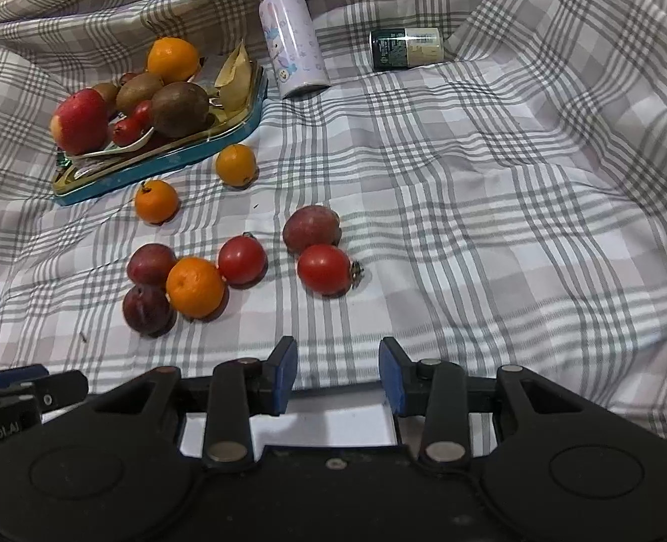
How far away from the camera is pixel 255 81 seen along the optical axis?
42.0 cm

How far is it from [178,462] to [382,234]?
22.9 cm

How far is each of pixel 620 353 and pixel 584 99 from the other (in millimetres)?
223

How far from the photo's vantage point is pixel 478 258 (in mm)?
243

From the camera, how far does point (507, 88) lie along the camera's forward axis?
0.357m

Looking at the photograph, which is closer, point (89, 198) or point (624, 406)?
point (624, 406)

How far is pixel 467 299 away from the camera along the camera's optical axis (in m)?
0.230

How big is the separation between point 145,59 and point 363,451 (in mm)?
631

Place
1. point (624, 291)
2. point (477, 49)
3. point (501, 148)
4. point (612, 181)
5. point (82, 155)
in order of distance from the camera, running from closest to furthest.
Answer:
point (624, 291) → point (612, 181) → point (501, 148) → point (82, 155) → point (477, 49)

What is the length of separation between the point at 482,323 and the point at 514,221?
0.301 feet

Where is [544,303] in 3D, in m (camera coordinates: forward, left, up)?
(0.210, -0.135, -0.022)

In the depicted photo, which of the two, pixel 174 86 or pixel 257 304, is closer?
pixel 257 304

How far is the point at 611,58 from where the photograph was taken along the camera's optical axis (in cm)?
21.1

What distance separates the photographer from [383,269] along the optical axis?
0.248 m

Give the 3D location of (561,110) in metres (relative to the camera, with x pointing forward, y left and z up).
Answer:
(0.286, -0.221, 0.153)

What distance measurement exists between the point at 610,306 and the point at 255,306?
0.821 feet

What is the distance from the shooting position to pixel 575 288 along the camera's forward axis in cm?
21.3

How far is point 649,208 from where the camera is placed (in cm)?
20.9

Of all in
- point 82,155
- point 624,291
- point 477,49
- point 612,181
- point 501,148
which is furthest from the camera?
point 477,49

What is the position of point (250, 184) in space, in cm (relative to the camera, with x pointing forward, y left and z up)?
(34.1, 7.9, 8.2)

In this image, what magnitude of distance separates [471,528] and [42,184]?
59.5cm

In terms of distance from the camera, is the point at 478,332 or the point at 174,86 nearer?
the point at 478,332

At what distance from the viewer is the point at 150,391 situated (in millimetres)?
79
